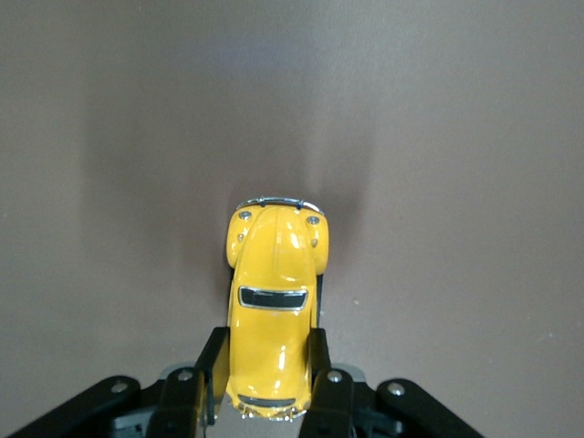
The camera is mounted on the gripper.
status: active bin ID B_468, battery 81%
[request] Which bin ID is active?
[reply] The active bin ID is B_468.
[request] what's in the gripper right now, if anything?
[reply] a yellow toy car
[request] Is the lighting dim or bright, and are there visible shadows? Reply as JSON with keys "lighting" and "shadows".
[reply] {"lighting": "dim", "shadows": true}
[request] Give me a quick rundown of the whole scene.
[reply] A yellow Beetle-style toy car sits between two black gripper fingers at the bottom of the frame. The background is a plain grey surface with soft shadows above the car. Nothing else is on the surface apart from a few tiny specks.
[request] distance camera the car @ (272, 284)
(Unit: cm) Digits only.
[reply] 15.3
